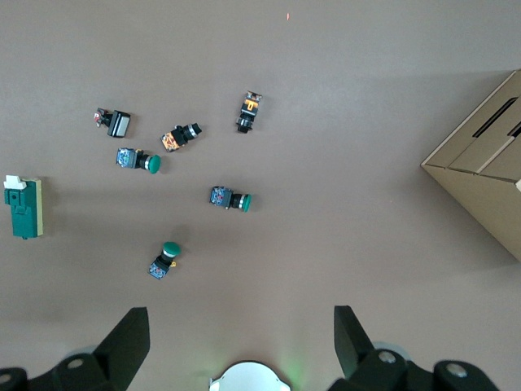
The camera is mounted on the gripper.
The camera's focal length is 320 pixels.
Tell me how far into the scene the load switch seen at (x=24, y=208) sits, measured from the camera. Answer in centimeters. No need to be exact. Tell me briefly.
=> In this image, the depth of the load switch seen at (x=24, y=208) is roughly 63 centimeters.
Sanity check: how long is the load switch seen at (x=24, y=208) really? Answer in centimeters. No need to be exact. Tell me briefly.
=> The actual length of the load switch seen at (x=24, y=208) is close to 13 centimeters.
